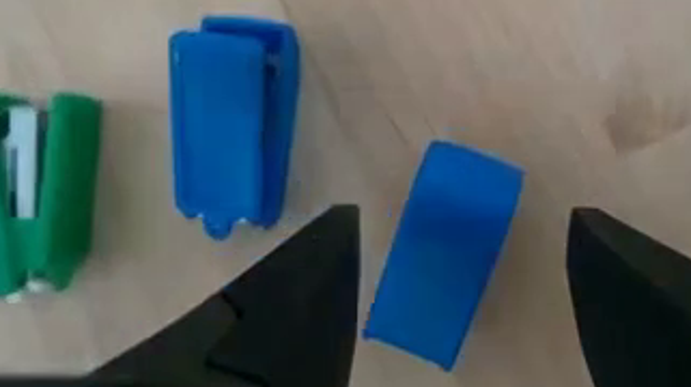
* **distance from camera to the small blue stapler at 444,250 (centimeters):** 11.7
* **the small blue stapler at 444,250 span across (centimeters):** 1.7
* **physical length of the small blue stapler at 444,250 (centimeters):** 3.7
